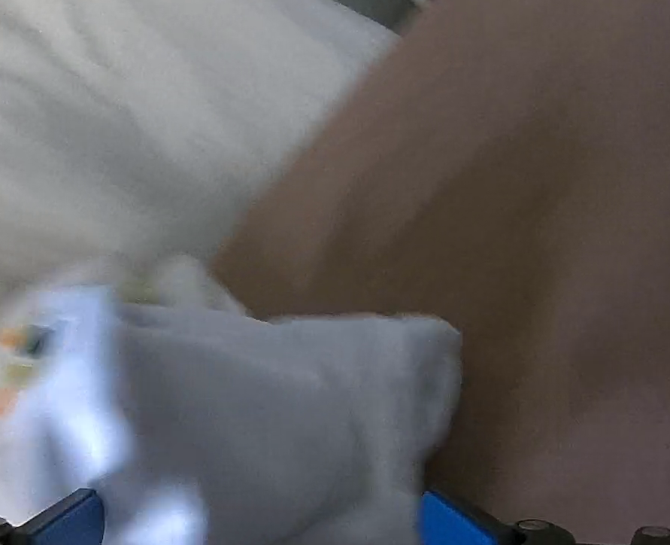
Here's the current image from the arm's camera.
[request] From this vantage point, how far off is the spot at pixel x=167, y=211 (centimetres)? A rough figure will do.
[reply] 71 centimetres
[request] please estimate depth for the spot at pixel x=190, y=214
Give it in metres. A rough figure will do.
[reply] 0.72 metres
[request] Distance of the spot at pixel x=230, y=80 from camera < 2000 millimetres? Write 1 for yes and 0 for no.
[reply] 1
